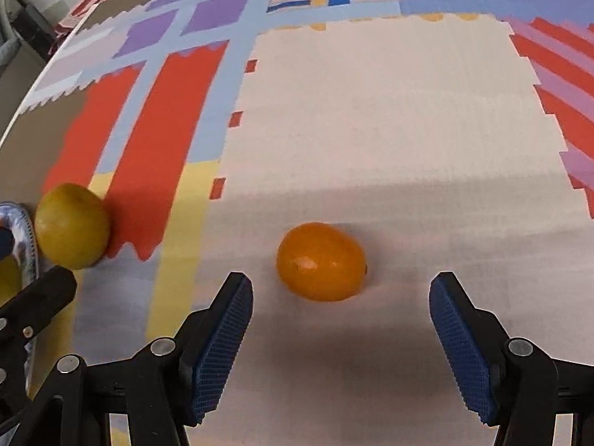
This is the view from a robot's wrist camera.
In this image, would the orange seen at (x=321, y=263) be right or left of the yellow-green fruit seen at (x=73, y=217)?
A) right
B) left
A

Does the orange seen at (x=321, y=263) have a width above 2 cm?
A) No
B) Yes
B

